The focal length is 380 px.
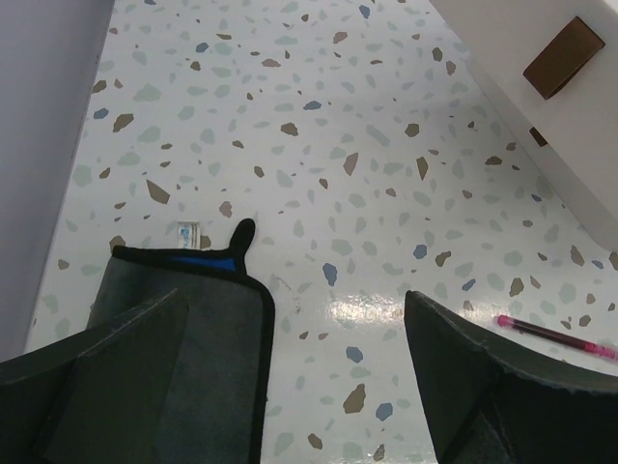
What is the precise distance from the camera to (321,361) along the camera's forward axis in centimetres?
32.1

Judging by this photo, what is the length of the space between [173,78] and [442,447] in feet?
1.388

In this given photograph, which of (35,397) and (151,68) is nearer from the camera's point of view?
(35,397)

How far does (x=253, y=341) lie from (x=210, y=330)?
37 millimetres

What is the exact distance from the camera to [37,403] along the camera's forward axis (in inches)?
2.64

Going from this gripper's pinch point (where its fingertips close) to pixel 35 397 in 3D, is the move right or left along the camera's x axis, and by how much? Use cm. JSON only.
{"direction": "left", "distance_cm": 4.2}

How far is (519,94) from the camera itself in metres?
0.230

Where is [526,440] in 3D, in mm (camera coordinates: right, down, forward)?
(37, 36, 65)

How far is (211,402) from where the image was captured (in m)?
0.300

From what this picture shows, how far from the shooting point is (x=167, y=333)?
127 millimetres

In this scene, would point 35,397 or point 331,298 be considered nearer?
point 35,397

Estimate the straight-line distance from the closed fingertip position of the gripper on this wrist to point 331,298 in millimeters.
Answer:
195

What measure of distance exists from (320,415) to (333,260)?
0.433 feet

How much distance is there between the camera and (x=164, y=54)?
415 millimetres

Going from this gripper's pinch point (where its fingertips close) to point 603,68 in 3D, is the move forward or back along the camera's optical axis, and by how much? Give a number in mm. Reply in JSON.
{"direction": "forward", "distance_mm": 34}

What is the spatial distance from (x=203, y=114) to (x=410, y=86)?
23.0 cm

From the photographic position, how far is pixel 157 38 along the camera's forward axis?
0.422 metres

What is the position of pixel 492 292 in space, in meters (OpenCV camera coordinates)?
(0.166, 0.053, 0.349)

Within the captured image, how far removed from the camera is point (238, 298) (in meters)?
0.327

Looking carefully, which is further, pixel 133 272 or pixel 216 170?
pixel 216 170

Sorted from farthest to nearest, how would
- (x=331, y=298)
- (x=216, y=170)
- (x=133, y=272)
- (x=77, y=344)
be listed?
(x=216, y=170) > (x=331, y=298) > (x=133, y=272) > (x=77, y=344)

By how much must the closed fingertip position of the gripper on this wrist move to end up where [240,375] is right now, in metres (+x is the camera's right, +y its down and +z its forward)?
(-0.053, 0.091, 0.160)

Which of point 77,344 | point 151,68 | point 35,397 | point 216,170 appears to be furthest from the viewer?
point 151,68

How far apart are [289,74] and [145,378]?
1.238 ft

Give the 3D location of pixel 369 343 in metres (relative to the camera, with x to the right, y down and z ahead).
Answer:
(0.047, 0.095, 0.328)

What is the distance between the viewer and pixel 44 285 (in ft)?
1.076
